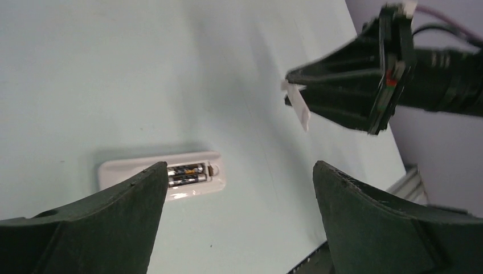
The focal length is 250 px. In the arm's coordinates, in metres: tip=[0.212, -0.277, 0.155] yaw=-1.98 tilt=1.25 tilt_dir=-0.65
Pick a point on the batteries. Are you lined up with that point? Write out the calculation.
Batteries: at (187, 171)
Going straight down, the gripper lands at: (164, 189)
Offset right in the image ≈ 0.017 m
Offset up in the image ≈ 0.018 m
Image right, in the arm's axes = (cos(yaw), sin(yaw)) = (cos(-1.98), sin(-1.98)) = (-0.398, -0.917)
Image up, in the arm's axes = (-sin(yaw), cos(yaw)) = (0.917, -0.398)
Move = offset right * image right + offset up * image up = 0.017 * (-0.398, -0.917) + 0.018 * (0.917, -0.398) = (0.010, -0.023) m
Target = tip + move = (0.212, -0.277) + (0.010, -0.023) = (0.222, -0.300) m
Distance to move = sqrt(0.010^2 + (-0.023)^2) = 0.025 m
Lined up (within 0.02 m)? 0.025 >= 0.02, so no
